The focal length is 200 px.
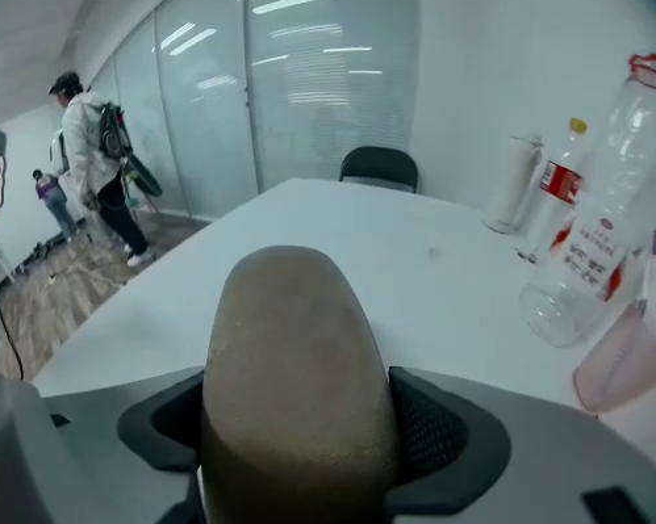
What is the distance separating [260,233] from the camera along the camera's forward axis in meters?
0.310

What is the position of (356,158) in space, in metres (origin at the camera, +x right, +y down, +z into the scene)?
(0.182, -0.628, 1.132)

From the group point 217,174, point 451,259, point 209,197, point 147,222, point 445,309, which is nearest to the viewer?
point 445,309

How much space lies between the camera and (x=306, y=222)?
340 millimetres

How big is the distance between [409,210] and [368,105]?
1.034 meters

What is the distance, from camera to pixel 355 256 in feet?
0.871

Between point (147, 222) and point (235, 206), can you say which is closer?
point (235, 206)

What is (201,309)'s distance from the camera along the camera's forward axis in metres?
0.182

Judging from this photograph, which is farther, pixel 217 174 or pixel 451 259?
pixel 217 174

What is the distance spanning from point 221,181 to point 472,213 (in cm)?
192.3

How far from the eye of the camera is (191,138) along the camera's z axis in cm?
146.9

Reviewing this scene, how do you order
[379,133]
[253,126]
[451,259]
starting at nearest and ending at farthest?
[451,259] < [379,133] < [253,126]

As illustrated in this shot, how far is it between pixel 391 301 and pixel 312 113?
138.9 cm

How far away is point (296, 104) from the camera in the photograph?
3.677ft

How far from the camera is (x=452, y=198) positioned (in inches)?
43.27

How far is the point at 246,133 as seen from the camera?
132.7 centimetres

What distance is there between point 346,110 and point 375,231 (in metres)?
1.162

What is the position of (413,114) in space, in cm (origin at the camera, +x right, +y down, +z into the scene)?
(50.2, -84.0, 96.2)

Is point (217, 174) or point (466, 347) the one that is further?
point (217, 174)

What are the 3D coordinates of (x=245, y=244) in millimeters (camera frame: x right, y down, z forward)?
(-124, -27, 281)

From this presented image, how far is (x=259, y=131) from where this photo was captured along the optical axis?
4.264ft

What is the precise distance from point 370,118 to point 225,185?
136.5 centimetres

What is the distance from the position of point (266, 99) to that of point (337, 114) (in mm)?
538
